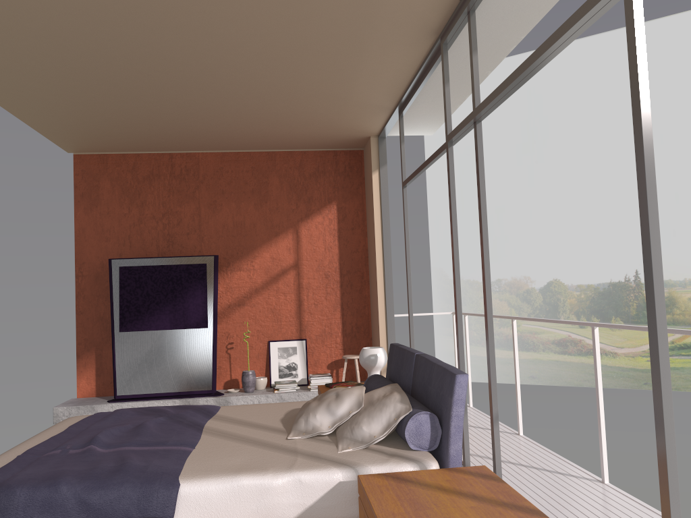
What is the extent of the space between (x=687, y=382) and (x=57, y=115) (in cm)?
2062

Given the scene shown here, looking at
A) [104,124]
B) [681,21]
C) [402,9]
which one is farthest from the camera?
[681,21]

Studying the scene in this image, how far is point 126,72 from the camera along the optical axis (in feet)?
15.5

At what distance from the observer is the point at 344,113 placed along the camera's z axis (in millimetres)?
6035

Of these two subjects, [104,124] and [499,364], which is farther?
[499,364]

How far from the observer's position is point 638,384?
20.6m

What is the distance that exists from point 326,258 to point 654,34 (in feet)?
61.7

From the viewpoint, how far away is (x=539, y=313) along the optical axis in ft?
73.8

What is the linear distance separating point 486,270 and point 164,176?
480 cm

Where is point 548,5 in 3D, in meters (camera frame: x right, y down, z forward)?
(1.32, -1.66, 3.90)

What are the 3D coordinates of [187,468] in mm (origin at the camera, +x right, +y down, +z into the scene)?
(-722, 960, 2741)

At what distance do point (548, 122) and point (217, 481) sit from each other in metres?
22.4

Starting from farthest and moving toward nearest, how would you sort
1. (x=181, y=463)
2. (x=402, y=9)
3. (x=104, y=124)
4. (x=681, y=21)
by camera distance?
(x=681, y=21) → (x=104, y=124) → (x=402, y=9) → (x=181, y=463)

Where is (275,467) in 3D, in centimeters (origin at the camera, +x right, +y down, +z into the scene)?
(-31, 94, 269)

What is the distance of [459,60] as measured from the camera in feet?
15.7

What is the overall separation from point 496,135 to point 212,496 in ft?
74.8

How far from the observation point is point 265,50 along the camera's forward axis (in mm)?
4429

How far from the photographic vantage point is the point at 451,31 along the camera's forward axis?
405 cm

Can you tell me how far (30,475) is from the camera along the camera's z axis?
263 centimetres

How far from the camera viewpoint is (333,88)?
5279mm

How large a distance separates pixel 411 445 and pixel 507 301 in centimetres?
2117

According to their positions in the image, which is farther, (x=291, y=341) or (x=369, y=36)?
(x=291, y=341)

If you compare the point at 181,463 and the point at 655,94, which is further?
the point at 655,94
